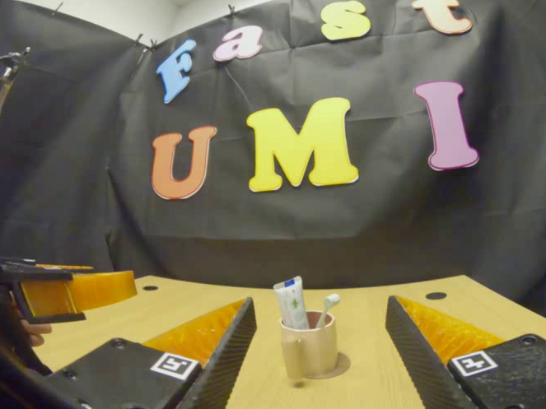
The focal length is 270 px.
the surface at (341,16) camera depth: 0.794 m
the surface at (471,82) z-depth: 0.550 m
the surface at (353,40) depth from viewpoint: 0.778 m
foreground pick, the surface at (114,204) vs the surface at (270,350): the surface at (270,350)
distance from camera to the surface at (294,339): 0.285 m
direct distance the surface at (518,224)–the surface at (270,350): 0.719 m
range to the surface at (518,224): 0.489 m
